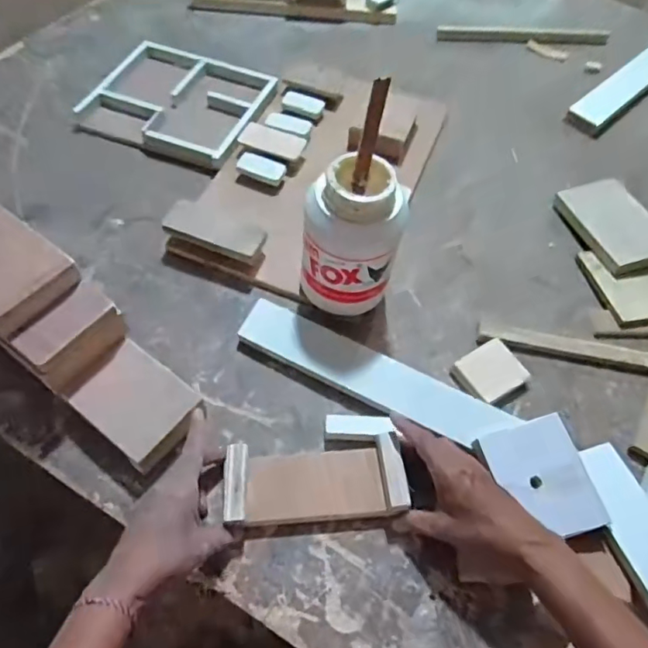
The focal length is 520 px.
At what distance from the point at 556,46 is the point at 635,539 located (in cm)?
86.6

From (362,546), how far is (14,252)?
401mm

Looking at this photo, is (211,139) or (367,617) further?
(211,139)

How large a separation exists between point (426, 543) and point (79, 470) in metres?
0.321

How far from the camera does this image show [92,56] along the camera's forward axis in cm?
83.2

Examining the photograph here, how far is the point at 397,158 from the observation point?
721 mm

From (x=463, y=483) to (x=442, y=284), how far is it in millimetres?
273

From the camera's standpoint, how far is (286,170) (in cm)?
67.2

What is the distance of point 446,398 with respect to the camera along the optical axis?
50.6 centimetres

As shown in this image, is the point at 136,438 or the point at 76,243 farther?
the point at 76,243

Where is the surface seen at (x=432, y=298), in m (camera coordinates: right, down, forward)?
(0.128, -0.030, 0.611)

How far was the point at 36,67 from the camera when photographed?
2.620 feet

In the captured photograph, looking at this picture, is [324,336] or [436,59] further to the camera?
[436,59]

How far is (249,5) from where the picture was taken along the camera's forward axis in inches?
37.99

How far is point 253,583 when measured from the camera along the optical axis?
0.438 meters

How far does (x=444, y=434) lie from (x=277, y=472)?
0.530ft

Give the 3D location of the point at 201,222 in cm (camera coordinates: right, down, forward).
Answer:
(-13.9, -11.5, 59.1)

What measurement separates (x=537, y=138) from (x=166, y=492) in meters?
0.723

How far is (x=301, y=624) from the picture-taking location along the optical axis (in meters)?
0.426

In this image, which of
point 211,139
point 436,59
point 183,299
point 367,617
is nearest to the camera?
point 367,617

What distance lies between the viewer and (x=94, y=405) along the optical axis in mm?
475

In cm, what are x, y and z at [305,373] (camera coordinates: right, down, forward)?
(-1.9, 5.1, 53.8)

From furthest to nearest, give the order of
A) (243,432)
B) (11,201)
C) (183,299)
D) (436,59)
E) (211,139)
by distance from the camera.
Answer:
(436,59), (211,139), (11,201), (183,299), (243,432)
